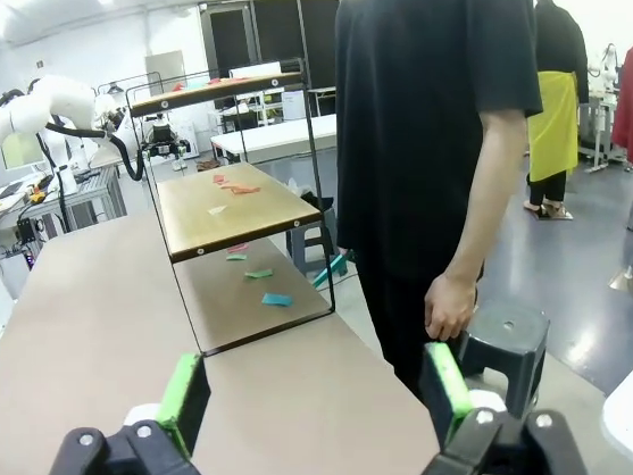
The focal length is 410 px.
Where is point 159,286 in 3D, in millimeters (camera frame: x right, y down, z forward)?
(-298, 94, 734)

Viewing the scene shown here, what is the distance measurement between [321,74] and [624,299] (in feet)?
22.01

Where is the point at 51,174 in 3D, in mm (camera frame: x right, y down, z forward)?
(-1968, -480, 2576)

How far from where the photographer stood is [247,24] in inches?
243.06

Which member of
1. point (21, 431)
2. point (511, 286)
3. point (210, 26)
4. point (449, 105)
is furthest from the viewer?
point (210, 26)

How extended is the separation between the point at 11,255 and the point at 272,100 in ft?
14.29

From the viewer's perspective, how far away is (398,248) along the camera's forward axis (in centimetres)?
72.4

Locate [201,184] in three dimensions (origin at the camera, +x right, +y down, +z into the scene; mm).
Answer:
(-216, -100, 745)

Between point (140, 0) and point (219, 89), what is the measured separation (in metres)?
5.80

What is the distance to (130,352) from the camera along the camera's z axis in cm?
55.6

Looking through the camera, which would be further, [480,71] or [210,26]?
[210,26]

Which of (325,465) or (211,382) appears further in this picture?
(211,382)

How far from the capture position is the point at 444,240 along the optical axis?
68.3cm

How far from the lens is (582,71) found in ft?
6.72

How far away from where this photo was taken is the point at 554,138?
7.157ft

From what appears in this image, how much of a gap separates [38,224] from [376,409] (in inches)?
100.18

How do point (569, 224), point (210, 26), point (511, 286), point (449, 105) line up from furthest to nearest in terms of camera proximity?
point (210, 26)
point (569, 224)
point (511, 286)
point (449, 105)

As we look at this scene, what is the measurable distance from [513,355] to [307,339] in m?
0.77

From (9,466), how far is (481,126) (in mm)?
813

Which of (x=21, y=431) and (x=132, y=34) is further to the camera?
(x=132, y=34)

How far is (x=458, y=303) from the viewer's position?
61.5 cm

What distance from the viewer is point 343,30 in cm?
69.5

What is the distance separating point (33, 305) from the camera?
710 millimetres
